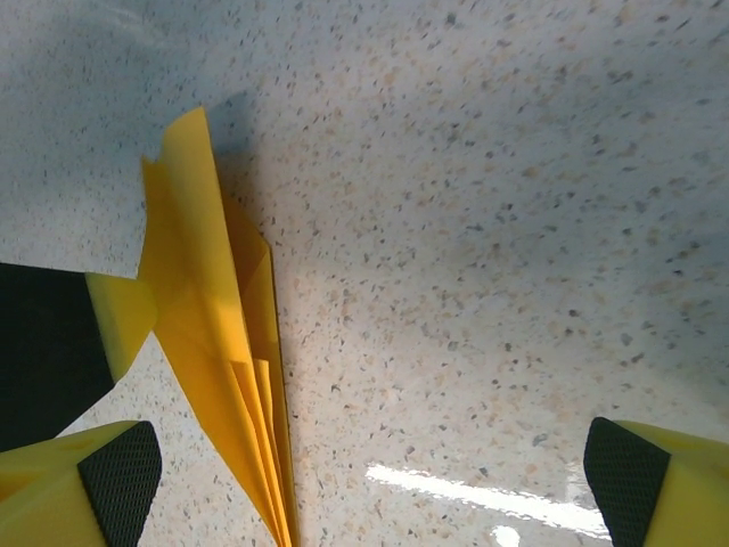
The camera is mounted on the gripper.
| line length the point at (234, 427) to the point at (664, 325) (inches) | 6.3 |
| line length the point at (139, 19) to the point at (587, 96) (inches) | 9.7 |
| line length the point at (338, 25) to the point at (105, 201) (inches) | 7.4 |
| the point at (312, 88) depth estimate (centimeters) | 17.7 |
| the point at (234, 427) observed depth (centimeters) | 18.7 |
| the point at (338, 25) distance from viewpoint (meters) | 0.169 |
